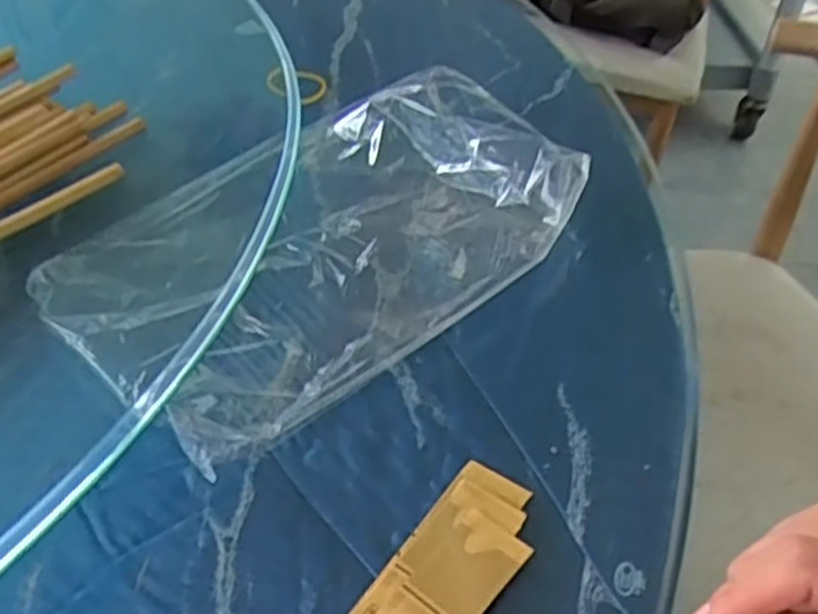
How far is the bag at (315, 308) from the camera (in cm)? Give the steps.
Edges: (109, 387), (532, 124)
True span ≈ 27.0 cm
Span in the image = √((532 − 109)² + (387 − 124)²) = 498 px
Focal length ≈ 840 px
Depth = focal length × true span ÷ span in the image = 840 × 27.0 ÷ 498 = 45.5 cm
